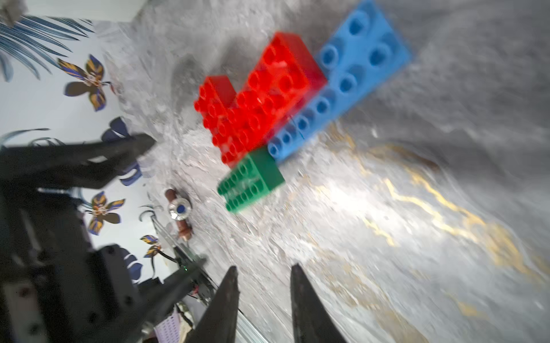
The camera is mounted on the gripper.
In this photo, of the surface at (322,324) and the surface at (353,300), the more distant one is the surface at (353,300).
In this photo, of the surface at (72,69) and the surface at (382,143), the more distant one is the surface at (72,69).
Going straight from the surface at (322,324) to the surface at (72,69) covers 74cm.
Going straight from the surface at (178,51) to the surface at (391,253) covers 28cm.
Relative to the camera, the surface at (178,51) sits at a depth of 23cm.
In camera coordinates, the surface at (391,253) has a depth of 13cm.
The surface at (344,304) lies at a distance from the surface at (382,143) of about 14cm.
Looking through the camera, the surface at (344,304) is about 17cm away.
